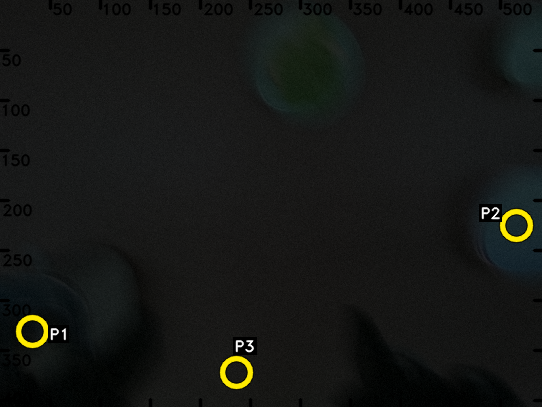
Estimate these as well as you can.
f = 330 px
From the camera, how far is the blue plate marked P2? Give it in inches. 25.0 in
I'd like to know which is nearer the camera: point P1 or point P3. Point P1
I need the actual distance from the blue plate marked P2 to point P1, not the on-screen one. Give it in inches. 34.5 in
